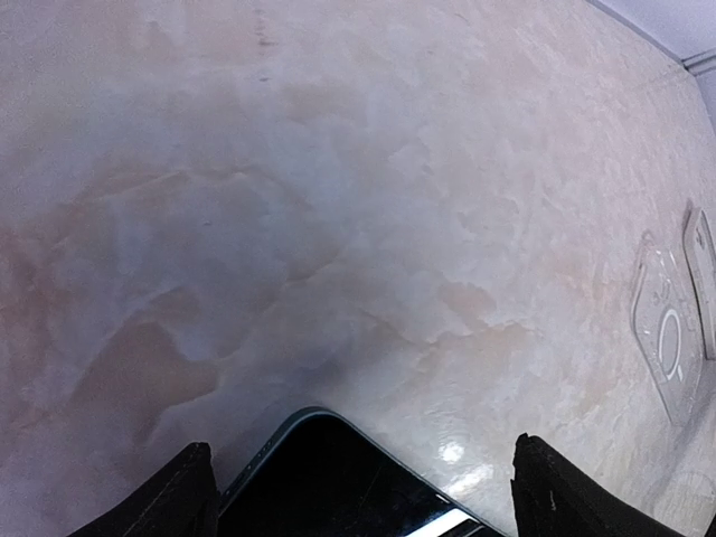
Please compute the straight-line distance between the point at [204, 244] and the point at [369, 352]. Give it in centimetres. About 6.0 cm, straight-line.
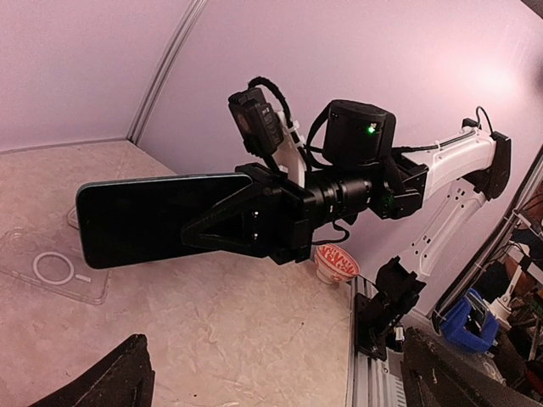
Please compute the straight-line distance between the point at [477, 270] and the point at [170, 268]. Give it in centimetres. About 74.9 cm, straight-line.
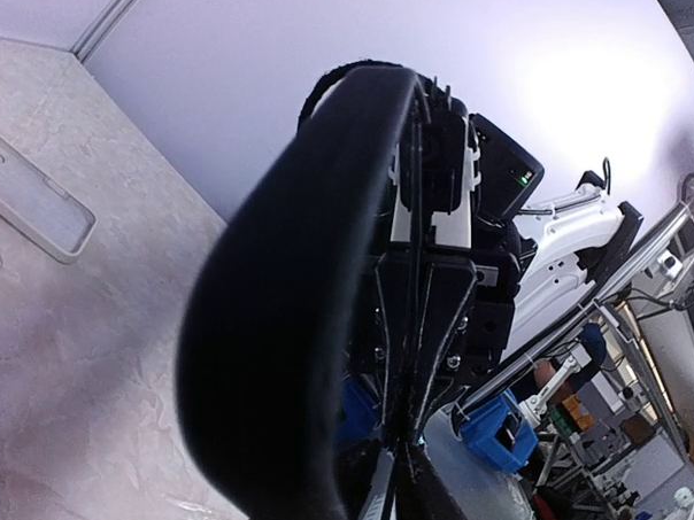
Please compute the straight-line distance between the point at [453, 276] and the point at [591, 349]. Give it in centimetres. About 74.0 cm, straight-line.
